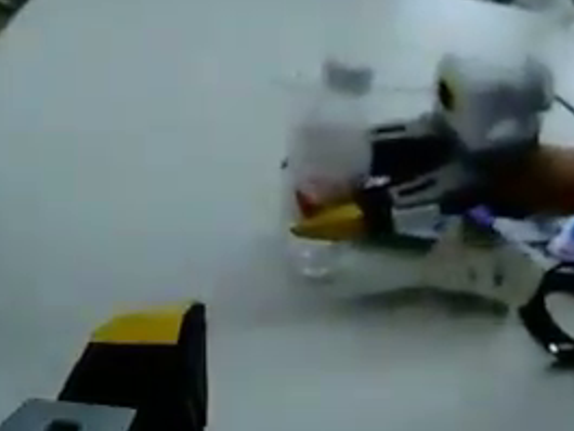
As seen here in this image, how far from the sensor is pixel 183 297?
1.111 feet

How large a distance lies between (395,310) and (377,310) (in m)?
0.014

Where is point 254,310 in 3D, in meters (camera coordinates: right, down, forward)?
(-0.026, 0.071, 0.341)

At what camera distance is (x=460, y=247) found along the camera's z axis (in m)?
0.335

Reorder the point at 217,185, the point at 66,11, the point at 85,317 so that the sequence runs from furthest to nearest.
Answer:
the point at 66,11
the point at 217,185
the point at 85,317

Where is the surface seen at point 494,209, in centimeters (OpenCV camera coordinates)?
(15.4, -0.1, 31.9)

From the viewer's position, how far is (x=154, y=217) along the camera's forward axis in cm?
39.4

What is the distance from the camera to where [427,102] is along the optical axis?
62.2 centimetres

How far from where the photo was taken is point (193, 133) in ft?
1.614

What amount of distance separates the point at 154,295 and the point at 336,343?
13.7 cm

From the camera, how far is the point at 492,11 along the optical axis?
1.117 metres

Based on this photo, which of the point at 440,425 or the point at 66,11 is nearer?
the point at 440,425

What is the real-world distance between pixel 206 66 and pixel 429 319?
449mm

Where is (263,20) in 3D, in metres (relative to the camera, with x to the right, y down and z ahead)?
(-0.053, -0.342, 0.772)

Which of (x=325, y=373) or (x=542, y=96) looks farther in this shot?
(x=325, y=373)

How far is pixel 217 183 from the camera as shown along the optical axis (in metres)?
0.440

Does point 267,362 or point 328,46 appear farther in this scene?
point 328,46

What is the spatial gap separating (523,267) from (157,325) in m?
0.300

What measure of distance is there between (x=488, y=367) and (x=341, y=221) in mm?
162

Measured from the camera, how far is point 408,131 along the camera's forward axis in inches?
13.67

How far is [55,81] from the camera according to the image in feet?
1.723

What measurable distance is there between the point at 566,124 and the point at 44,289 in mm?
747

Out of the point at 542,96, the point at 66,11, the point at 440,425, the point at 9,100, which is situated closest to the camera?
the point at 542,96
